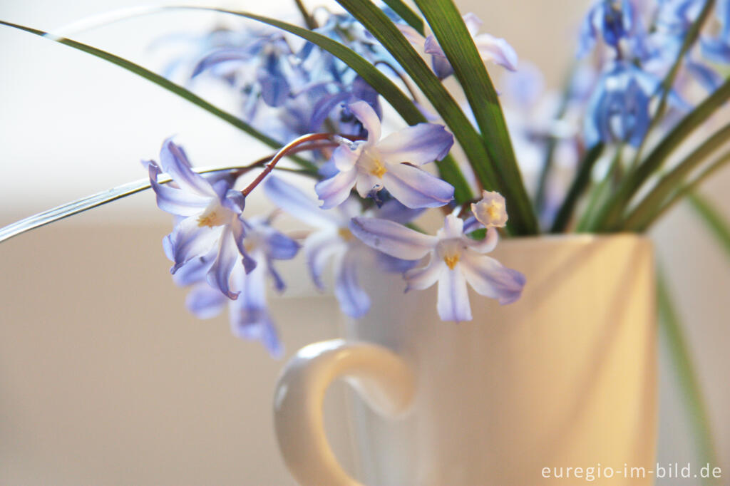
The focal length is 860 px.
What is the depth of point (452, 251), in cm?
19.3
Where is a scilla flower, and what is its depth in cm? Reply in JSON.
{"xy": [445, 263], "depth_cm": 19.2}
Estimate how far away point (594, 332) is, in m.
0.221
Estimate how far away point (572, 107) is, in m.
0.316
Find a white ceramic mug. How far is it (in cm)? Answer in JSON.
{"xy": [493, 378], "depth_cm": 21.7}
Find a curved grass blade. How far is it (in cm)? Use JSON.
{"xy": [366, 75], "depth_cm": 19.3}
